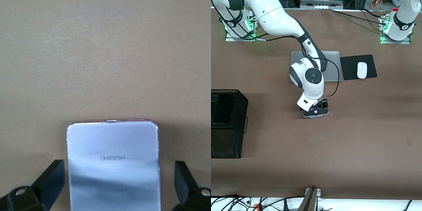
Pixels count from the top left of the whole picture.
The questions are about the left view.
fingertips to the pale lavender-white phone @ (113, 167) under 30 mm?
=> yes
